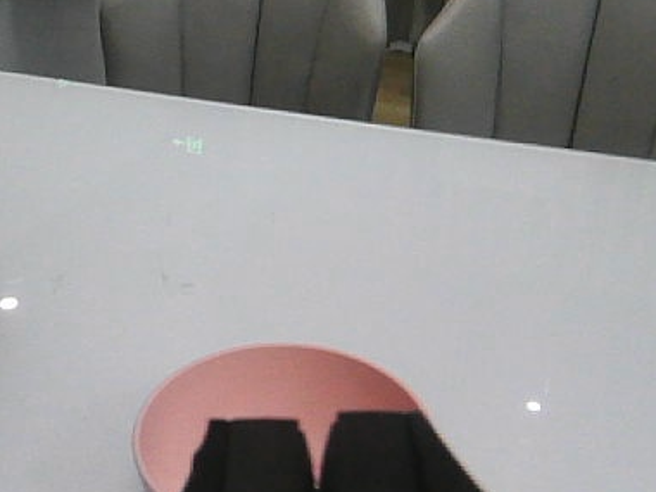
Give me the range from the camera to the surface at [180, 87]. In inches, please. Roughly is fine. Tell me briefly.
Seen from the camera, the surface at [180, 87] lies at a depth of 57 inches.
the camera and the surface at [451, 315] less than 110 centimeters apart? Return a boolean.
true
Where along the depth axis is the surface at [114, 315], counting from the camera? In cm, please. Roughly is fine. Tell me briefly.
The surface at [114, 315] lies at roughly 55 centimeters from the camera.
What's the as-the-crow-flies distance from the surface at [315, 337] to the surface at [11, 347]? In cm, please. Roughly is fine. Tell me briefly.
Straight-line distance, the surface at [315, 337] to the surface at [11, 347]: 19 centimeters.
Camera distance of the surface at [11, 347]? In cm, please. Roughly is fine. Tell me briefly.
From the viewpoint of this photo, the surface at [11, 347] is 52 centimeters away.
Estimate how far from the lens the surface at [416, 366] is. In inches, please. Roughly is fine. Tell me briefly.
The distance between the lens and the surface at [416, 366] is 21 inches.
